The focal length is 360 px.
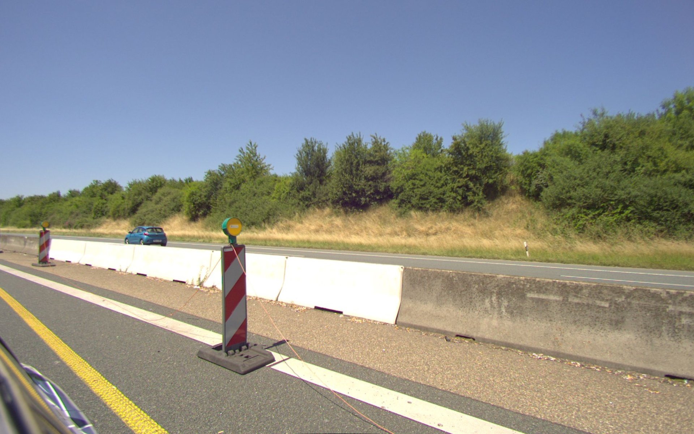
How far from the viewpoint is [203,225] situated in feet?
149

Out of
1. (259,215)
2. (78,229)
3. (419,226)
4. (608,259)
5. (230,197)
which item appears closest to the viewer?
(608,259)

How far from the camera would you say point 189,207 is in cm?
4998

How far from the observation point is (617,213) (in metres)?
20.7

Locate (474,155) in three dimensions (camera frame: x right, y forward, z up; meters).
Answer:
(10.42, 28.34, 4.61)

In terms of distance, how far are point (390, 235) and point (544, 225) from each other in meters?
11.1

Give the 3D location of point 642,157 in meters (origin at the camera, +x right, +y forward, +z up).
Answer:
(18.28, 21.93, 3.43)

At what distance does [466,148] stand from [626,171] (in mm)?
10607

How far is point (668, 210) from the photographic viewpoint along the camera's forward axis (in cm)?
1980

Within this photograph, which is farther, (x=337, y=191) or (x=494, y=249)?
(x=337, y=191)

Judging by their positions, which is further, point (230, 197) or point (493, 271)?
point (230, 197)

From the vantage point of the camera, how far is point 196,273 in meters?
8.46

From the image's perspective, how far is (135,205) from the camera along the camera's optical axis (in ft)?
212

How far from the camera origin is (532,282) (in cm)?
1014

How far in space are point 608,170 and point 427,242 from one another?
464 inches

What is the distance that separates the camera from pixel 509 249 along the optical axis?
20.0 m

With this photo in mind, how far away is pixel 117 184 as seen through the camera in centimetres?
7719

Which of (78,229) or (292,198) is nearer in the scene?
(292,198)

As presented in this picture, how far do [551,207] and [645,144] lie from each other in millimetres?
6249

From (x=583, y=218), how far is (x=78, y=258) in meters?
25.7

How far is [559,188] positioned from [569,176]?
1402 mm

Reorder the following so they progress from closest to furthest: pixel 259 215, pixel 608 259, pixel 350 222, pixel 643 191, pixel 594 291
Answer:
pixel 594 291 → pixel 608 259 → pixel 643 191 → pixel 350 222 → pixel 259 215

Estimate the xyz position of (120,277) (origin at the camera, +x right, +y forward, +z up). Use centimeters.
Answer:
(-586, 957, -160)
